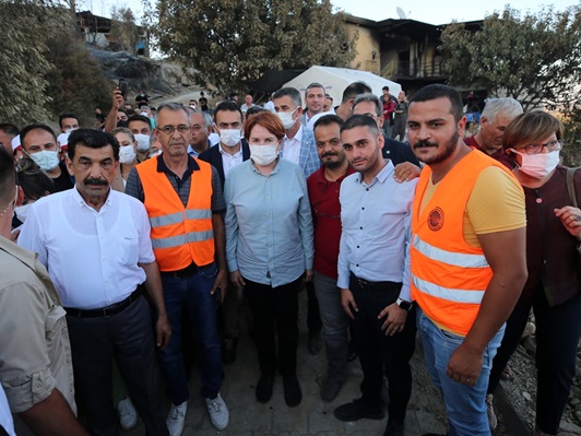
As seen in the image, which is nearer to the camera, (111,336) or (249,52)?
(111,336)

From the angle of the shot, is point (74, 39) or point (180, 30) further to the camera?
point (74, 39)

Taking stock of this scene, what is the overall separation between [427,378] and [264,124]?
2.69 m

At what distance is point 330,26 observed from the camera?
19.9m

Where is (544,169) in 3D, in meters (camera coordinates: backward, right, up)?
(-2.33, 1.62, 0.31)

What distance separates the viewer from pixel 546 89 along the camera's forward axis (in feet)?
75.1

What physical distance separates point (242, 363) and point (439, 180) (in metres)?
2.69

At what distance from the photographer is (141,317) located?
2473 millimetres

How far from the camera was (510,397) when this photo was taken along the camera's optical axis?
3.06 m

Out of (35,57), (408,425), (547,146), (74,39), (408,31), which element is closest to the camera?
(547,146)

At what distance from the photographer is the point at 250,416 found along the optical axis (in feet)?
9.98

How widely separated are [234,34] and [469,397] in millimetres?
18522

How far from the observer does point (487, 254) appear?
171 cm

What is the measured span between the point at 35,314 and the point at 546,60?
28.1 meters

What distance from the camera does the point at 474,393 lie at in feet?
6.40

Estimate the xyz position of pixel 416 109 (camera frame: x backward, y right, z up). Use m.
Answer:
(-2.00, 0.69, 0.59)

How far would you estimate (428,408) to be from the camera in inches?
118

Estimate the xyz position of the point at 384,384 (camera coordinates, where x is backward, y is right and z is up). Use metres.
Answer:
(-3.29, 0.85, -1.49)

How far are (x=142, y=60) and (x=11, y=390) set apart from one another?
103 feet

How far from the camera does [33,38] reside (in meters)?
9.89

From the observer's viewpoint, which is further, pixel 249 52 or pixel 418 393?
pixel 249 52

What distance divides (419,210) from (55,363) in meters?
2.03

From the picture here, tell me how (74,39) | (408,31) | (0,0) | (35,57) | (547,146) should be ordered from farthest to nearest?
(408,31) > (74,39) > (35,57) > (0,0) > (547,146)
